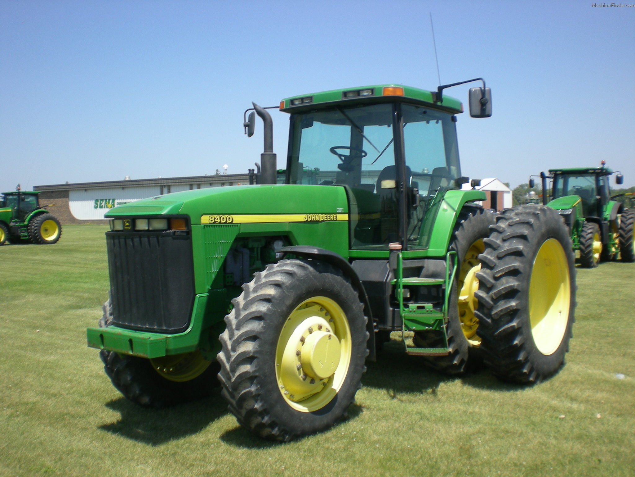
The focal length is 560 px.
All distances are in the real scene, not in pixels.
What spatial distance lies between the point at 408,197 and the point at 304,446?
7.34 feet

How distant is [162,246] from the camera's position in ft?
12.0

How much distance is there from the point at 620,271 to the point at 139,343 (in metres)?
11.7

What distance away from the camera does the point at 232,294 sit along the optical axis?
13.1ft

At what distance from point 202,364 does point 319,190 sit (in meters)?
1.66

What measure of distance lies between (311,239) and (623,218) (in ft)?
41.8

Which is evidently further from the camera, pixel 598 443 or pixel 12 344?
pixel 12 344

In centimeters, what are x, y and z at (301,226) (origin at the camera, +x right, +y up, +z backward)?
(-12, 9, -432)

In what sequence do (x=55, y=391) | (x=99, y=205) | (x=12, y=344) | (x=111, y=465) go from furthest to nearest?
(x=99, y=205) → (x=12, y=344) → (x=55, y=391) → (x=111, y=465)

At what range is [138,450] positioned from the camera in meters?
3.56

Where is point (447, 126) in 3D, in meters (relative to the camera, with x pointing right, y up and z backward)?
(1.28, 1.10, -5.54)

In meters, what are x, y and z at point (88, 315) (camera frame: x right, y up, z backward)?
(-3.24, -1.09, -8.00)

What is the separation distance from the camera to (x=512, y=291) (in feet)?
14.4

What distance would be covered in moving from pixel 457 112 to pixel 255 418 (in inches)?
145

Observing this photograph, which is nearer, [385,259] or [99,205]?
[385,259]

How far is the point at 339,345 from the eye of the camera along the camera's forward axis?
3812 mm

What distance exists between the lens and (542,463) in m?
3.24

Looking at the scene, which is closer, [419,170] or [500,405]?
[500,405]

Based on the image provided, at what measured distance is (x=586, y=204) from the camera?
14.3 m

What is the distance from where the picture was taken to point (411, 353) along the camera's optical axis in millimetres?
4301

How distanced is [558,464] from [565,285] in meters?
2.50

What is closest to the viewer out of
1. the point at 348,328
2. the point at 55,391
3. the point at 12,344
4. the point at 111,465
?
the point at 111,465

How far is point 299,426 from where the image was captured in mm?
3559
